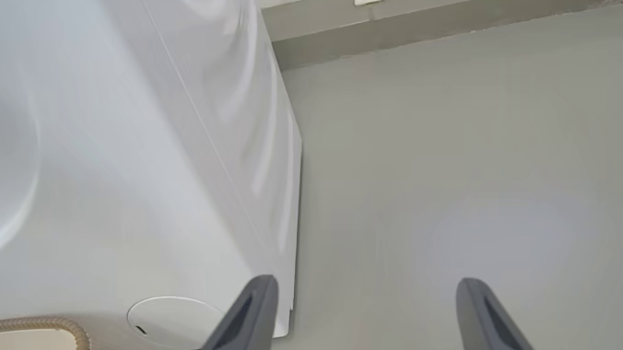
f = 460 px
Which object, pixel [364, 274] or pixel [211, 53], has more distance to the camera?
Pixel [364, 274]
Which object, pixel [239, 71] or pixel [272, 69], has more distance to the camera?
Pixel [272, 69]
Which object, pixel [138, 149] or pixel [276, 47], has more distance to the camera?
Pixel [276, 47]
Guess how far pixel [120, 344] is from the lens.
Roughly 0.500 metres
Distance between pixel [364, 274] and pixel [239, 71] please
Roughly 0.276 metres
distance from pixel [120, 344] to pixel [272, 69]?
Roughly 0.392 metres
